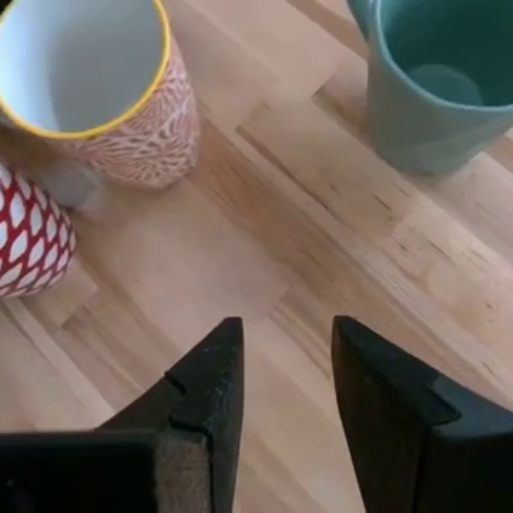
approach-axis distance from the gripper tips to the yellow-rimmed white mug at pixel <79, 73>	6.4 in
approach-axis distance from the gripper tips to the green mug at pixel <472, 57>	7.4 in
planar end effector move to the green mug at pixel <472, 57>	Right 4.6 in and up 2.8 in
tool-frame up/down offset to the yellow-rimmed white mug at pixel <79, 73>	Up 2.4 in
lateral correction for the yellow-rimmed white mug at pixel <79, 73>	Left 3.9 in
